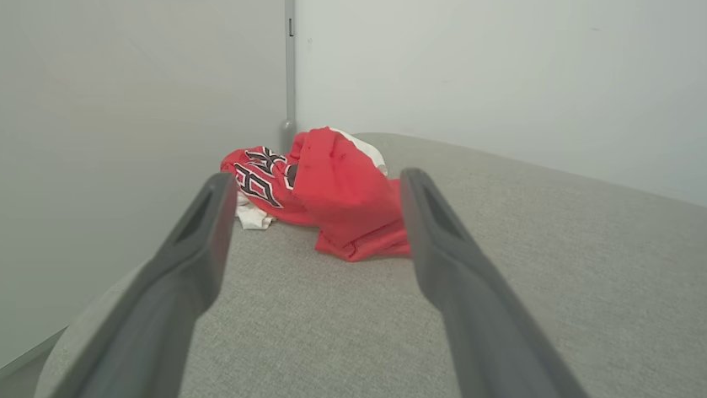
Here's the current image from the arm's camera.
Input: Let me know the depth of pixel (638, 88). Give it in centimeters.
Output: 60.7 cm
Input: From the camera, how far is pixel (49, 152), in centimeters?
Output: 49.6 cm
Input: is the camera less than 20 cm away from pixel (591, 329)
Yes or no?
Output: no
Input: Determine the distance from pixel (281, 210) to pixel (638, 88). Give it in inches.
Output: 22.4 in
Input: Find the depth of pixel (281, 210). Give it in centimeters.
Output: 38.4 cm
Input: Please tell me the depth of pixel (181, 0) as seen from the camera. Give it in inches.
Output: 23.2 in
